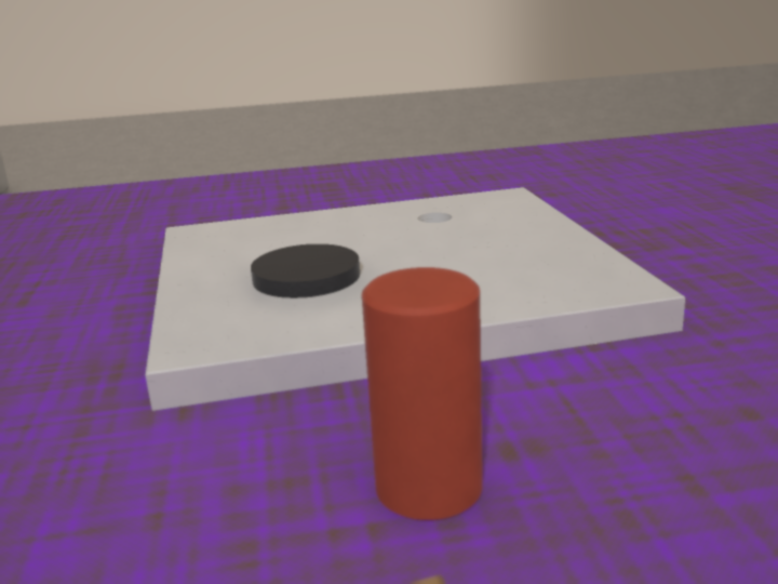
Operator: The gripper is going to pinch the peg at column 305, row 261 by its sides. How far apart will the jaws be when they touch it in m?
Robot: 0.04
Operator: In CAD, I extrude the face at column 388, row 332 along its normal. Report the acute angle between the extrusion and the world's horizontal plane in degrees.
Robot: 0
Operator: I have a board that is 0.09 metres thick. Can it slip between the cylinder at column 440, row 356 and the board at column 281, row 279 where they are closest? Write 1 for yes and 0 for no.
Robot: 0
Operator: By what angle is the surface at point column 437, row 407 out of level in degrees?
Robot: 90
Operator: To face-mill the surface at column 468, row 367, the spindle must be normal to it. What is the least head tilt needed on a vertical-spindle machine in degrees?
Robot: 90
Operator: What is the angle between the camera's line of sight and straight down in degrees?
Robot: 68
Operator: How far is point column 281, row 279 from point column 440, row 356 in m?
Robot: 0.12
